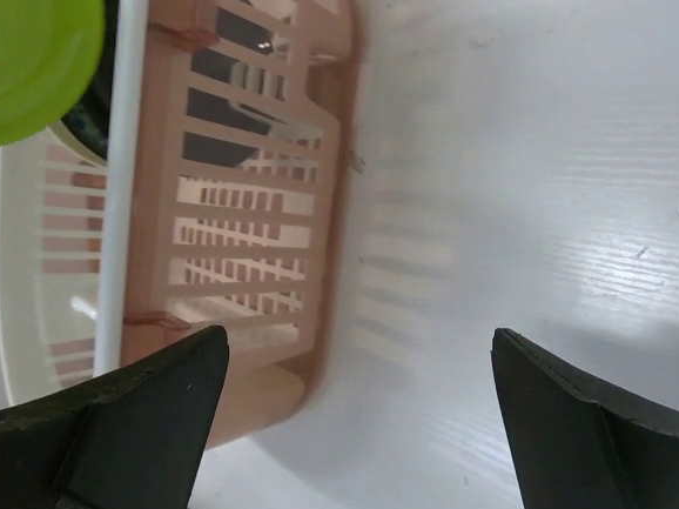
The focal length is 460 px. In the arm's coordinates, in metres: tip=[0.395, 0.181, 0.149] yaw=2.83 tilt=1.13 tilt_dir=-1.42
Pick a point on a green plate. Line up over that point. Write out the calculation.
Green plate: pixel (45, 41)
Going straight down, the gripper lands at: (536, 327)
Gap right in the picture ~ -0.168 m
Gap up in the picture ~ 0.146 m
Picture right, in the arm's axes = (cos(yaw), sin(yaw)) = (cos(2.83), sin(2.83)) = (-0.952, 0.307)
Picture up, in the arm's axes = (-sin(yaw), cos(yaw)) = (-0.307, -0.952)
Move = gap right * picture right + gap up * picture up = -0.168 * (-0.952, 0.307) + 0.146 * (-0.307, -0.952) = (0.115, -0.191) m
Target = tip + move = (0.395, 0.181) + (0.115, -0.191) = (0.510, -0.010) m
Length of the move = sqrt(0.115**2 + (-0.191)**2) = 0.223 m
Lined up before moving (within 0.02 m)? 0.223 >= 0.02, so no
